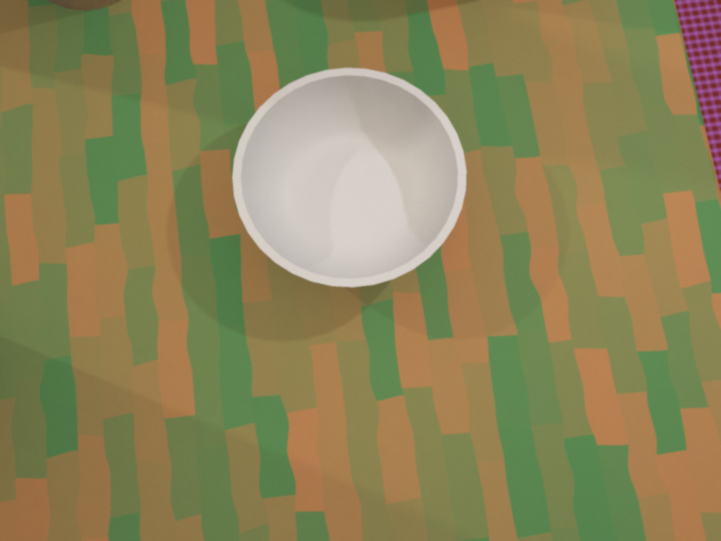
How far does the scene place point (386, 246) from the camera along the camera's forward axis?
0.371m

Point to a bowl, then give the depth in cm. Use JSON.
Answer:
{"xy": [349, 177], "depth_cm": 38.1}

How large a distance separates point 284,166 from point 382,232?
45mm

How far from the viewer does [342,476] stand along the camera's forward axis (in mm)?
354

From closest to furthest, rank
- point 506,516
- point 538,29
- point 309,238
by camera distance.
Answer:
point 506,516 → point 309,238 → point 538,29

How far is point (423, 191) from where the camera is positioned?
375 millimetres

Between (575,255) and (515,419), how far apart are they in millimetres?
66

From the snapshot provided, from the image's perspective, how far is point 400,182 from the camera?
1.247 ft

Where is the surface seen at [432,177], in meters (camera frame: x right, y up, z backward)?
(0.027, 0.034, -0.373)

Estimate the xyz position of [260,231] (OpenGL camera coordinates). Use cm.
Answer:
(-3.6, 1.4, -35.5)

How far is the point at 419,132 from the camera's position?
0.375 metres

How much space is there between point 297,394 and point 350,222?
67 millimetres

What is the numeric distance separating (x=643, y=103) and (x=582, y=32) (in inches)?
1.50

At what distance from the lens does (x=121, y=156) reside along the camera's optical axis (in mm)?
387

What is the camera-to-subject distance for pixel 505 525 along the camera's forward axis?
349mm

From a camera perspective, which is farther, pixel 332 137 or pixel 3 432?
pixel 332 137

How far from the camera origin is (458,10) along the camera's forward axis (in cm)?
40.4

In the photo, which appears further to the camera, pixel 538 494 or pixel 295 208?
pixel 295 208
